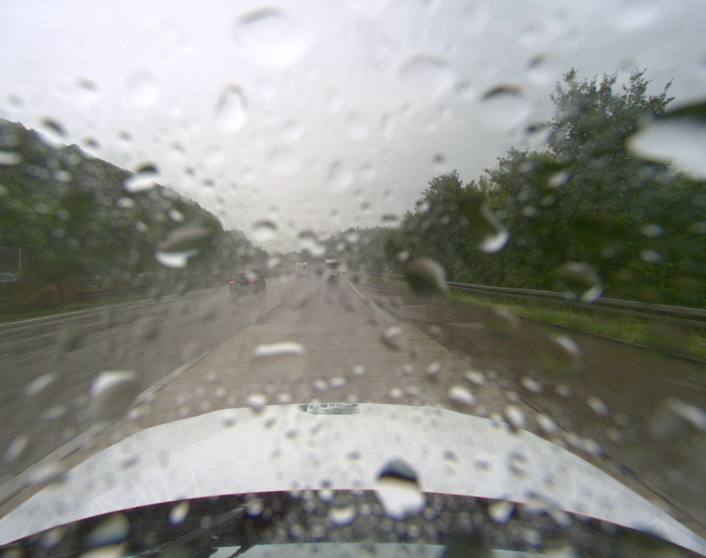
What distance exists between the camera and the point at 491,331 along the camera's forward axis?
8764 mm

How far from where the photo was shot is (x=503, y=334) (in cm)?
834

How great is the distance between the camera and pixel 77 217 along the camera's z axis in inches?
2086

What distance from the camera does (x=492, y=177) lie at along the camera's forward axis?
57.8 feet

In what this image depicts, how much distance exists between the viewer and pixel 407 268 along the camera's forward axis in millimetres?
50391

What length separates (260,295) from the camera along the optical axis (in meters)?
21.3

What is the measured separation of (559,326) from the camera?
9.37 meters

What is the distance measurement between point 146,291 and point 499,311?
20.1 m

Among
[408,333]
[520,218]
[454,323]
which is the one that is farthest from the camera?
[520,218]

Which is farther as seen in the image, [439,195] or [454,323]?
[439,195]

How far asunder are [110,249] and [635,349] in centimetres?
6863

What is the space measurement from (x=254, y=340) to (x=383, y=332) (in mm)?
2830

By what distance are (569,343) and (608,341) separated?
107 centimetres

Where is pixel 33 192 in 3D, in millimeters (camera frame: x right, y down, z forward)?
(-53245, -14186, 58074)

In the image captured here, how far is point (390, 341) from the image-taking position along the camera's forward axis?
25.1 ft

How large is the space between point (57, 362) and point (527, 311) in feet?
37.0

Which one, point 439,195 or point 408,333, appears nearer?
point 408,333

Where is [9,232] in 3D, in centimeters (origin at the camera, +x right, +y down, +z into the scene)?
(-3901, -520, 3958)

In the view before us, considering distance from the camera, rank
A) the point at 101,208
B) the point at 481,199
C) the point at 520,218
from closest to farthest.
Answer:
the point at 520,218 < the point at 481,199 < the point at 101,208

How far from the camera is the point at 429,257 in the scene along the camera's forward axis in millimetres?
41861

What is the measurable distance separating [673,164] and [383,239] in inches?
2034

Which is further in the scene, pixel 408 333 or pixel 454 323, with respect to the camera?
pixel 454 323

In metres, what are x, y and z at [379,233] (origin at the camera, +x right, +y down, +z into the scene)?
(5.23, -9.11, 75.97)
